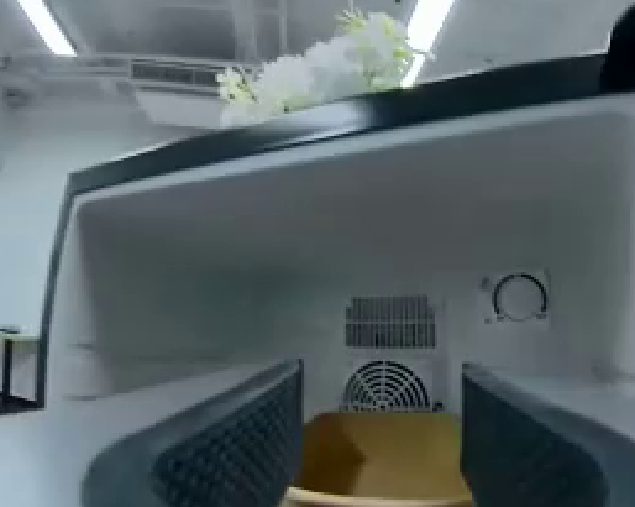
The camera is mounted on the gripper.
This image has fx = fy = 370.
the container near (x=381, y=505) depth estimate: 0.14 metres.
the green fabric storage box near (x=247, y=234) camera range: Not in the image.
